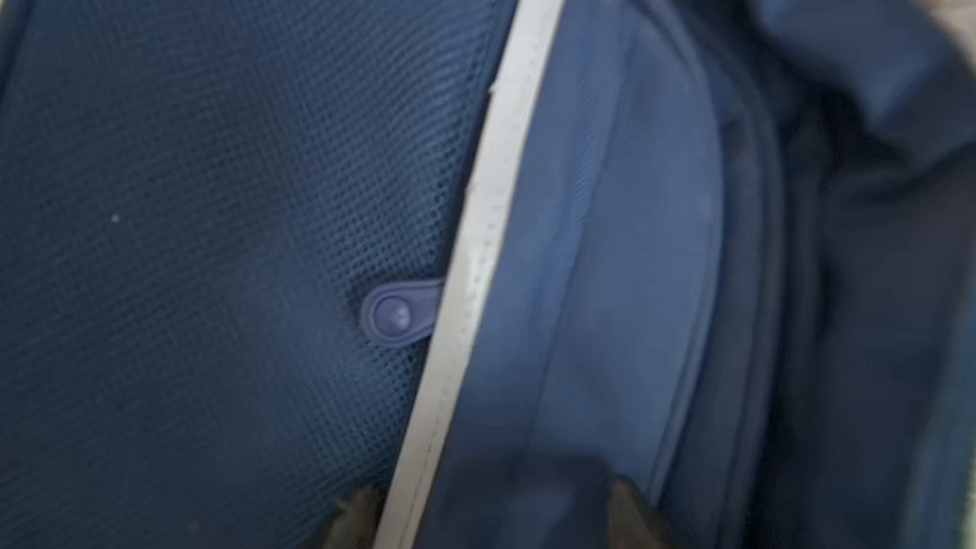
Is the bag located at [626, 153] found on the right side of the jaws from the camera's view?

yep

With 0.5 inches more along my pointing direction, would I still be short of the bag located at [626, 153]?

yep

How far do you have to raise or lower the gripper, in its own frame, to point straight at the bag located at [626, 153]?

up: 2.8 inches

